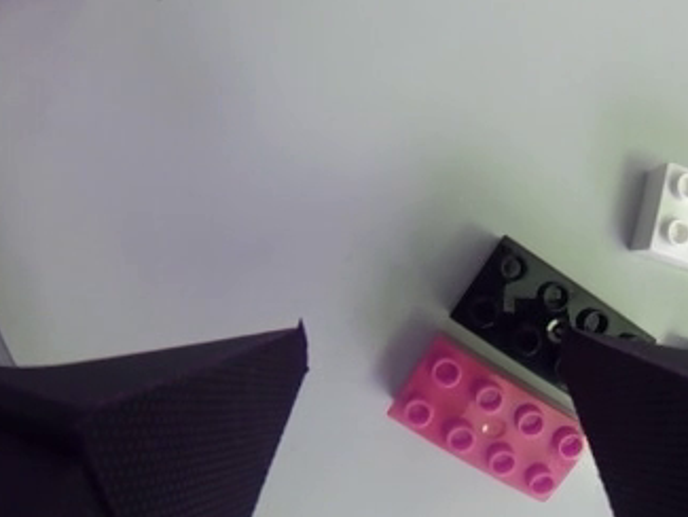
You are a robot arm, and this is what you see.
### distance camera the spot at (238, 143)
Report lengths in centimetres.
About 18.1 centimetres.

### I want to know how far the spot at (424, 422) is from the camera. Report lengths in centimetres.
Maybe 15.1 centimetres.

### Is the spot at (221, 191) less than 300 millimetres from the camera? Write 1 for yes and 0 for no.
1

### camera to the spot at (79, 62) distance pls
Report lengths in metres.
Roughly 0.203 metres.

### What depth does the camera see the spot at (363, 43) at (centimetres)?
The depth is 17.1 centimetres.

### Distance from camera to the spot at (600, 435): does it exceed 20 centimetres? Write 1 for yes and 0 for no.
0

